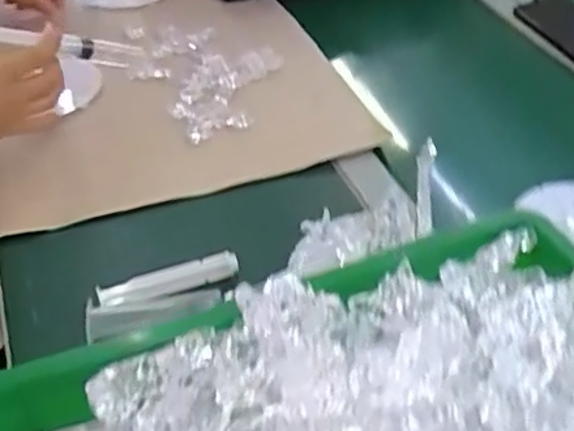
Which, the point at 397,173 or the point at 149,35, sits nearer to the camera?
the point at 397,173

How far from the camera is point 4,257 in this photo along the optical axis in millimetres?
619

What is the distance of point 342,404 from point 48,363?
15.7cm

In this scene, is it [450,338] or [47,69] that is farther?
[47,69]

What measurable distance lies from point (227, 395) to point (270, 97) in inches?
17.24

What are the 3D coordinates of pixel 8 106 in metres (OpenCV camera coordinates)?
(-0.246, -0.097, 0.660)

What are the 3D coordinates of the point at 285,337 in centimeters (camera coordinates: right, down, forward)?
(-0.1, 6.1, 36.9)

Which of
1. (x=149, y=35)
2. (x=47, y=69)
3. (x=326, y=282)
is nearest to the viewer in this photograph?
(x=326, y=282)

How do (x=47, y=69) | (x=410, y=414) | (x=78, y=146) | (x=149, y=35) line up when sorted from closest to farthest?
(x=410, y=414)
(x=47, y=69)
(x=78, y=146)
(x=149, y=35)

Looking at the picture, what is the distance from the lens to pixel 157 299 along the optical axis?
55.2 centimetres

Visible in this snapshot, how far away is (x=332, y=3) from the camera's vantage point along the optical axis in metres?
0.981

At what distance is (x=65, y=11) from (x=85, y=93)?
20.1 cm

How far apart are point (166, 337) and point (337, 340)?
9.5 cm

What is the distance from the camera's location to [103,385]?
39.5 centimetres

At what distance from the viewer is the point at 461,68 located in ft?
3.513

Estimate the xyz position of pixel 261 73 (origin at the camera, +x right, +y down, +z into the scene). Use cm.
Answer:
(-2.7, -15.2, 77.6)

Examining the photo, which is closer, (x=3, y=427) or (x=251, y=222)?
(x=3, y=427)

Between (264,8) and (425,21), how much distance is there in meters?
0.262

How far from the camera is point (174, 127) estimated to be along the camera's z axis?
0.742 m

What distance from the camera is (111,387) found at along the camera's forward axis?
39.5 centimetres

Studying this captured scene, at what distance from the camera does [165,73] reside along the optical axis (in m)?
0.788

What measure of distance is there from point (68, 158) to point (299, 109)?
231 millimetres

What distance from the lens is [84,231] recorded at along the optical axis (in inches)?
24.75
